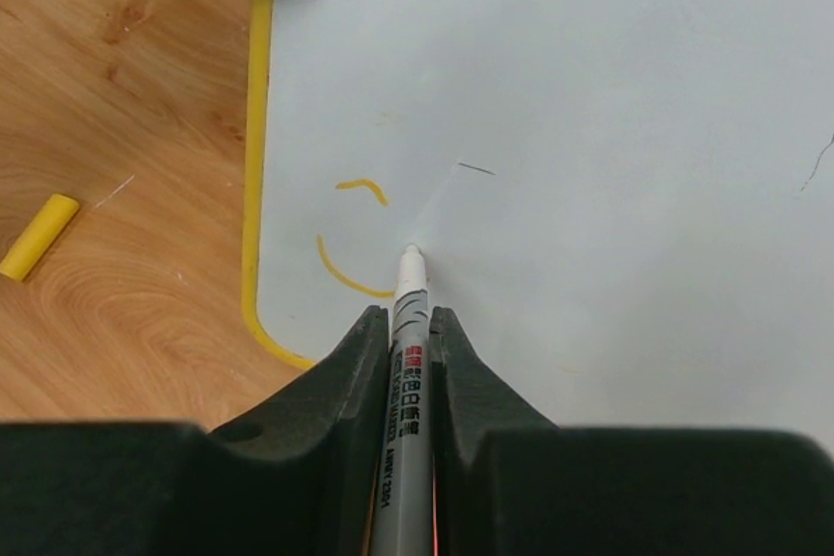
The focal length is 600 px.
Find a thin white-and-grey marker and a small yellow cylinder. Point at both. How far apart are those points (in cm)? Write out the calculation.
Thin white-and-grey marker: pixel (411, 283), depth ≈ 16.2 cm
Small yellow cylinder: pixel (38, 235), depth ≈ 26.2 cm
Gap across the image ≈ 16.9 cm
Depth gap = 26.2 - 16.2 = 10.0 cm
Total distance = √(gap across the image² + depth gap²) = √(16.9² + 10.0²) = 19.6 cm
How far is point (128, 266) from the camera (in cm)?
26.9
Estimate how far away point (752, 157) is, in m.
0.160
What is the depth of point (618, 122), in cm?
16.3
